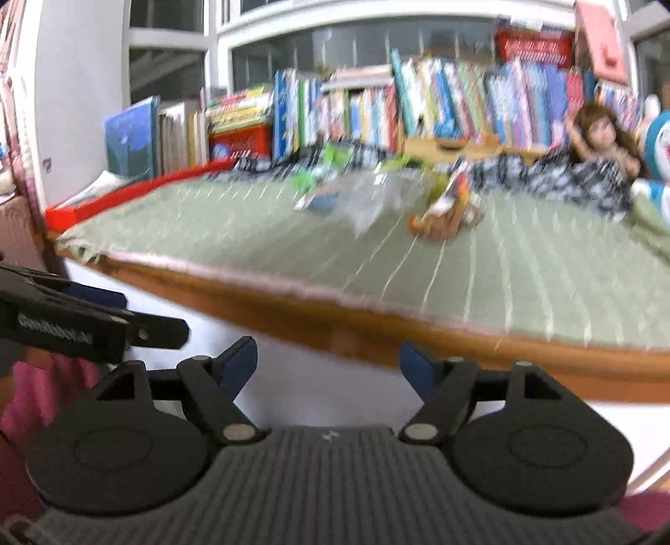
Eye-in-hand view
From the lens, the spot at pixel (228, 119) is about 852 mm away.
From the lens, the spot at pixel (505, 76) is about 561 mm away.
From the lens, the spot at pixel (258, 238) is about 339 mm away.
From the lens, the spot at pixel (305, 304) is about 235 mm away.
